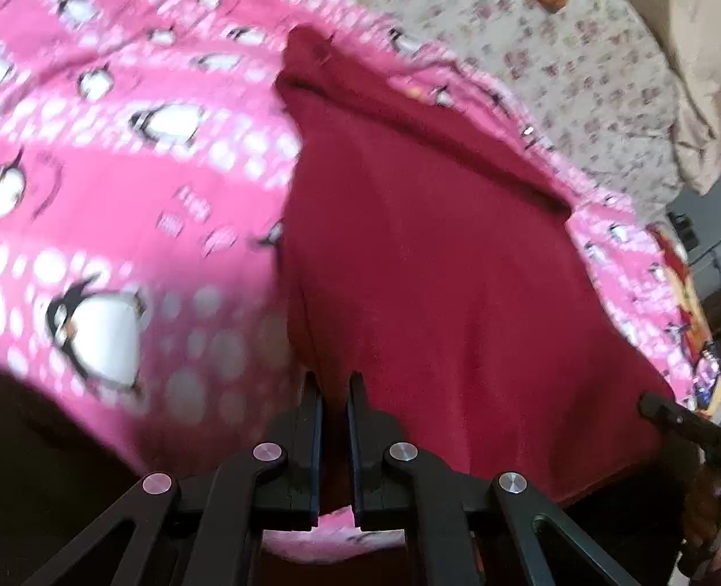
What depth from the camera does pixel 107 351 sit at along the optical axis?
126 millimetres

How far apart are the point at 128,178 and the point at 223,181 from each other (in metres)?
0.06

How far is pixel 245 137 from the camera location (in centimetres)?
21.4

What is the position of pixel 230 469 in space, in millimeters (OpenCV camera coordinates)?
(-28, 39, 68)

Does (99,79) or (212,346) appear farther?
(99,79)

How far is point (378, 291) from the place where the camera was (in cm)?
18.2

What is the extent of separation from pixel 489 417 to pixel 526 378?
5.2 centimetres

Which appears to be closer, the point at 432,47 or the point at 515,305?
the point at 515,305

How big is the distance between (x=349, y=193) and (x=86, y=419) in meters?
0.19

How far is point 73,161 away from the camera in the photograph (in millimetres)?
146

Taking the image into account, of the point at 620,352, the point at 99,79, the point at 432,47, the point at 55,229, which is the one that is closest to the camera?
the point at 55,229

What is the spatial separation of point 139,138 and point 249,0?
35.8 cm

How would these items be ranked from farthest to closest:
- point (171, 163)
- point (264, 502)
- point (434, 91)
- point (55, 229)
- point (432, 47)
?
point (434, 91), point (432, 47), point (171, 163), point (55, 229), point (264, 502)

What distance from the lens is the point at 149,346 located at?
0.446 feet

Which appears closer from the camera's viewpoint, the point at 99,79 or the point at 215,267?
the point at 215,267

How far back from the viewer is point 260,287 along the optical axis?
0.567ft

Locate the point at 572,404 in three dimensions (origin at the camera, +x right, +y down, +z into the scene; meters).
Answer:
(0.161, 0.081, 0.224)

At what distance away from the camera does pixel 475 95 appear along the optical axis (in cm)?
48.8

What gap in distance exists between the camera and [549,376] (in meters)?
0.24

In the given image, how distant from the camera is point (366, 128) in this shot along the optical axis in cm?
28.6

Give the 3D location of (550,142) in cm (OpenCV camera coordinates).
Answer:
(37.1, -28.7, 57.0)

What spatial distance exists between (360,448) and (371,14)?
532 mm

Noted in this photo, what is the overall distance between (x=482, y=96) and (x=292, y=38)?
0.33m
